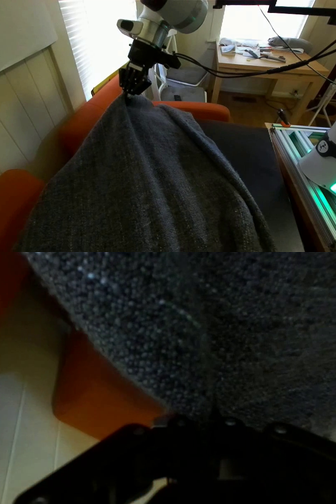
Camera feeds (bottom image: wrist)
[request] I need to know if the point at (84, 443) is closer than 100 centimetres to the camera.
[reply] Yes.
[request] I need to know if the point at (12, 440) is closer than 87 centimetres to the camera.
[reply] Yes.
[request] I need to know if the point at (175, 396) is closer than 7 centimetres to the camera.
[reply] No.
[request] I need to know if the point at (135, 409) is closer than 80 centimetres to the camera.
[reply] Yes.
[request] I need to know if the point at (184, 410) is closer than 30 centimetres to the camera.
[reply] Yes.
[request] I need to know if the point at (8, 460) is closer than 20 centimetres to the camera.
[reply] No.
